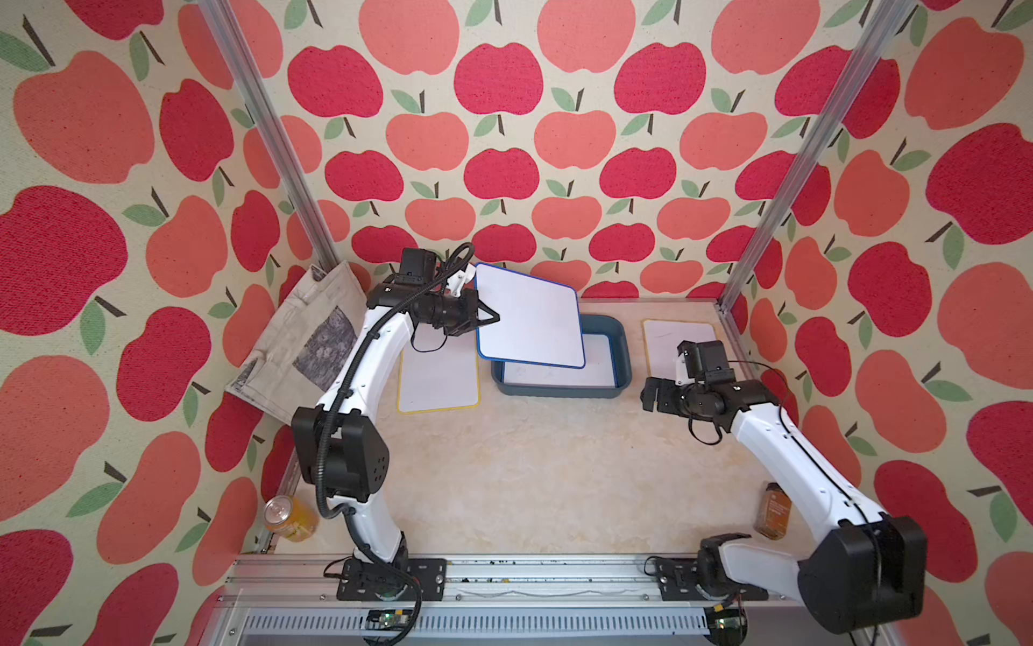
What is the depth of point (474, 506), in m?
0.85
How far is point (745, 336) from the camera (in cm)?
117.5
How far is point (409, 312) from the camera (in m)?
0.59
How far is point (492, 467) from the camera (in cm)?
89.9
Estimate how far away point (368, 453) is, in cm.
47.8
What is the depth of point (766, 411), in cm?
54.8
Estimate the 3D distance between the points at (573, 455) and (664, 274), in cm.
63.3
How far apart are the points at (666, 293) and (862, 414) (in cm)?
59.9
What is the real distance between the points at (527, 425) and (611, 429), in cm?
20.6
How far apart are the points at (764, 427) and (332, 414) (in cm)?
55.2
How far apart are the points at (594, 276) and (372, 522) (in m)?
0.90
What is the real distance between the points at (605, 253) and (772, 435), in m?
0.74
